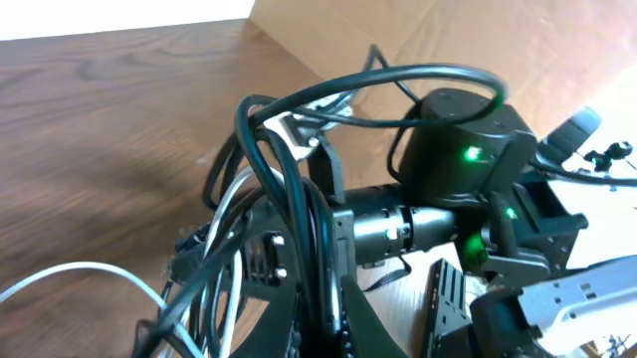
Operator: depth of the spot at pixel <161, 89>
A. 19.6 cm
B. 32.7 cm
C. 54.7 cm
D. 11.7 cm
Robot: C
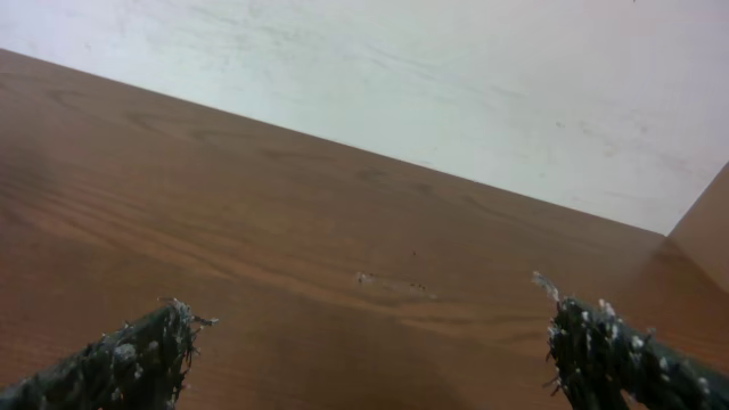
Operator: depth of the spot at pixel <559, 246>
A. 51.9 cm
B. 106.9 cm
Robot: A
